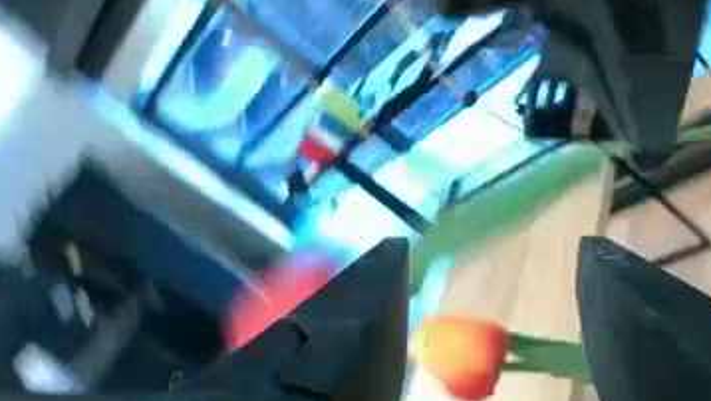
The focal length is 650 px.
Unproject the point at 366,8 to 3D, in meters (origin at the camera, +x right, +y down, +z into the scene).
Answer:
(0.076, -1.213, 4.010)

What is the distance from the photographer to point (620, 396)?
0.285 feet

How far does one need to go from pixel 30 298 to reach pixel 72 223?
1.887 ft

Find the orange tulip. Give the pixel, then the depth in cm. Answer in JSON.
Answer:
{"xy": [463, 354], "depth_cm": 28.4}

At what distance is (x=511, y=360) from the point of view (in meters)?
0.290

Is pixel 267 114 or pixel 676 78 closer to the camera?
pixel 676 78

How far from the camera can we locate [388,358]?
0.246 feet

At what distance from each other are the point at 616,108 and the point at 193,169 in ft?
16.357

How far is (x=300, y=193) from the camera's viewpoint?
3.104 m

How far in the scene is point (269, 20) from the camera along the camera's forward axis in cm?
425.9

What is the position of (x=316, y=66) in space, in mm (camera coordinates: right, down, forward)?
(-251, -913, 4369)

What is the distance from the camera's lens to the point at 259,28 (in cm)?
430.9

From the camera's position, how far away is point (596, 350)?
95mm

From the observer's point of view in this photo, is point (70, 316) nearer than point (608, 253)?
No

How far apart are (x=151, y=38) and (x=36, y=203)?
1333 mm

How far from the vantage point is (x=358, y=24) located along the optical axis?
4111 mm

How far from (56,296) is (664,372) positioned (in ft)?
13.469

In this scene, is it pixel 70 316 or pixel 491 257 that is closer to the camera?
pixel 491 257
